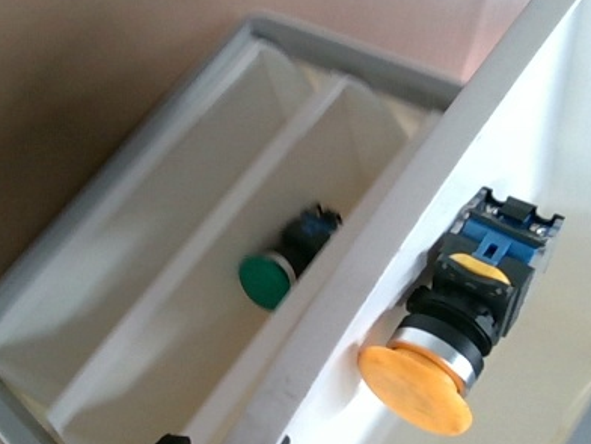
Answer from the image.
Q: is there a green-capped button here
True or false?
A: True.
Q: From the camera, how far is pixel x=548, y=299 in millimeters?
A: About 302 mm.
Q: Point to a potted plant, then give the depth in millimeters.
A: Can't see any potted plant.
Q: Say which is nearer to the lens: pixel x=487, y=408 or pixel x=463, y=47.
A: Pixel x=487, y=408.
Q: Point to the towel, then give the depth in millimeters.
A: Not in frame.
